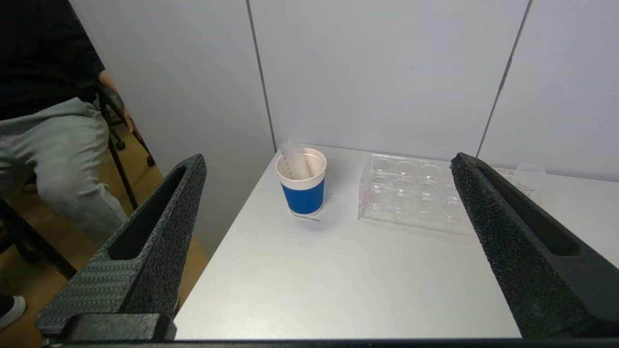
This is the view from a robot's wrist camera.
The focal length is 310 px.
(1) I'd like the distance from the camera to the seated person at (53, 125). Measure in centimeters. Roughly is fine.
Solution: The seated person at (53, 125) is at a depth of 112 centimeters.
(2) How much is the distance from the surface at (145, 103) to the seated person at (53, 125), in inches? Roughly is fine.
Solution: The estimated distance from the seated person at (53, 125) to the surface at (145, 103) is 24 inches.
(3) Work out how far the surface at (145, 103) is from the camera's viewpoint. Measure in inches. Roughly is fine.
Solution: The distance from the camera to the surface at (145, 103) is 31 inches.
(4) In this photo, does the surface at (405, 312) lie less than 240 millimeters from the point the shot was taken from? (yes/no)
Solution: no
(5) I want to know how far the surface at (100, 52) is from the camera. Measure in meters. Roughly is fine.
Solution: The distance between the lens and the surface at (100, 52) is 0.72 meters.
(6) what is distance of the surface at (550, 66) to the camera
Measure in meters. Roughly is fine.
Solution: The z-distance from the camera to the surface at (550, 66) is 0.44 meters.
